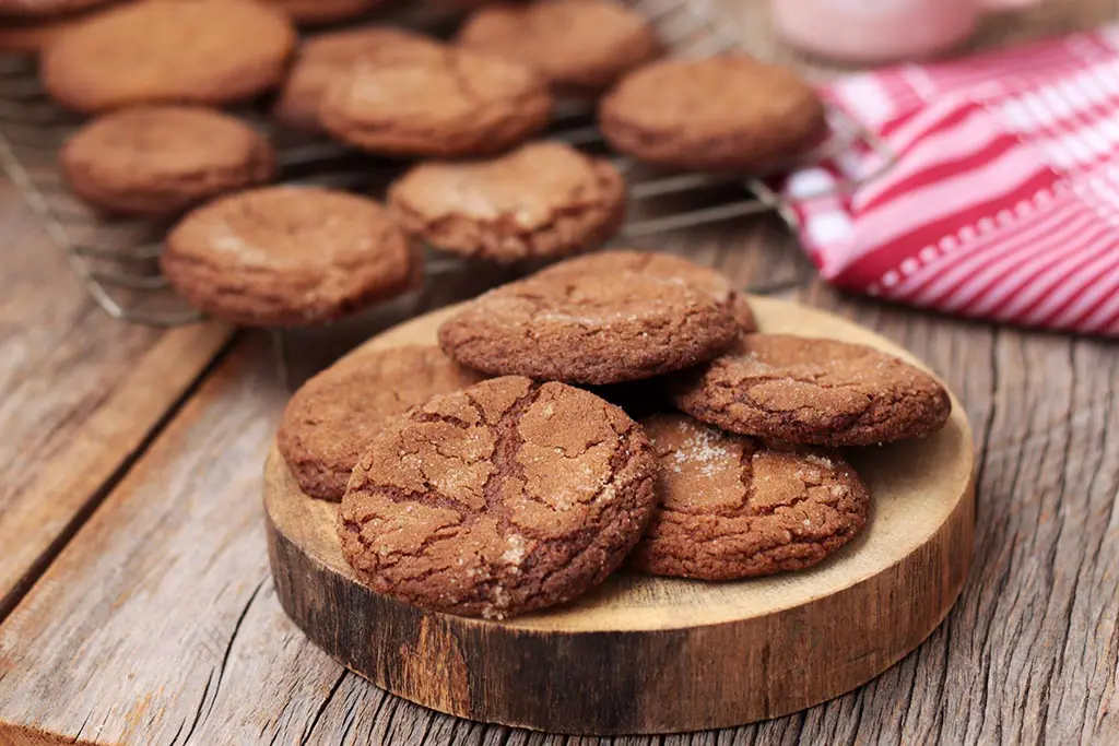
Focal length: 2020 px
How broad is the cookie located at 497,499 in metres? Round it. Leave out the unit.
0.07
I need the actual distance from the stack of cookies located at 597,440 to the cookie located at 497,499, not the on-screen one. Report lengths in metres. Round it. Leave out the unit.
0.03
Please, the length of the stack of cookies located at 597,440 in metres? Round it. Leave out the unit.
0.16
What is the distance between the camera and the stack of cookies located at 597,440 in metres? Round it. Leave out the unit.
0.47
